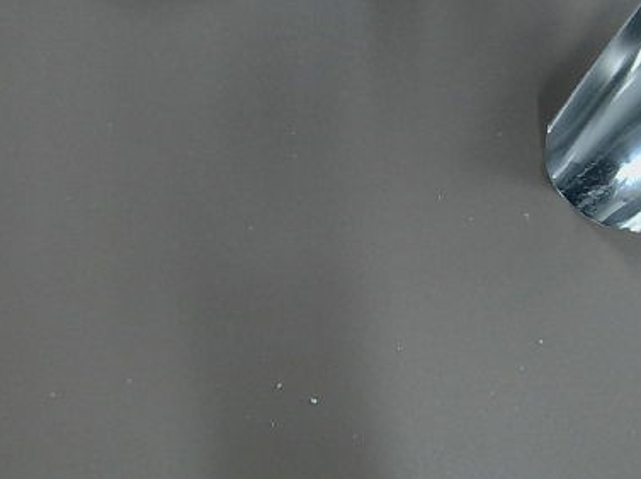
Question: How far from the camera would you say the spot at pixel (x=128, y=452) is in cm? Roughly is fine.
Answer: 42 centimeters

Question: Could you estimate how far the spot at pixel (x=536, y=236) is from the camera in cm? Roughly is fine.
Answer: 40 centimeters

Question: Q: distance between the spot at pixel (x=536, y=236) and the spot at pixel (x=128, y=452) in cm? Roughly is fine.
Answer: 24 centimeters

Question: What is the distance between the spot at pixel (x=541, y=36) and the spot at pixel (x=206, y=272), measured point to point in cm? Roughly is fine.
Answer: 21 centimeters

